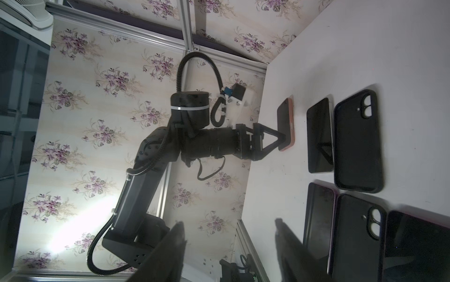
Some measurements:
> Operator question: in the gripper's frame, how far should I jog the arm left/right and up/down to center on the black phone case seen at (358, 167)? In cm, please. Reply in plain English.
Shift 20.9cm right and 6.2cm down.
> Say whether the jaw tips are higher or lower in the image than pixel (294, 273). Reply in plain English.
In the image, the jaw tips appear higher than pixel (294, 273).
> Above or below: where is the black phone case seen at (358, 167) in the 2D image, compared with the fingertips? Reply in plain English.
In the 2D image, the black phone case seen at (358, 167) is above the fingertips.
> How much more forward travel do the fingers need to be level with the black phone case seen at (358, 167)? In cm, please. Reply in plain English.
14.6cm.
